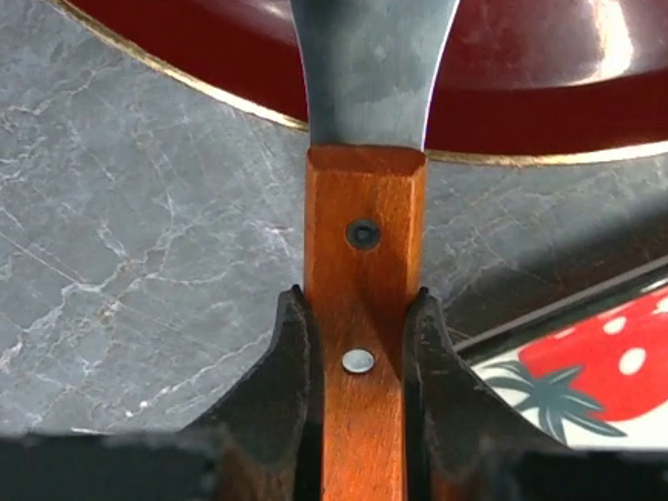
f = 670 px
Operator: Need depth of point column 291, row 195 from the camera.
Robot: about 18.1cm
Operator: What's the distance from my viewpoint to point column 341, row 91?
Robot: about 12.3cm
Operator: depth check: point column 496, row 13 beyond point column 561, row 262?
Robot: no
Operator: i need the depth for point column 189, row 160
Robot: about 17.8cm
